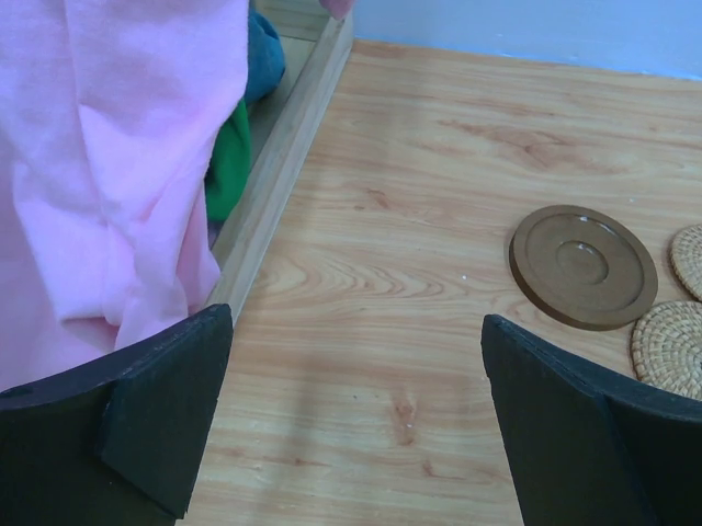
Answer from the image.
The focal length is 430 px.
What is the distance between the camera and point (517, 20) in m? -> 0.455 meters
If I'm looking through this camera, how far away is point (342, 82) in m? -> 0.447 meters
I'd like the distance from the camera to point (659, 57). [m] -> 0.466 meters
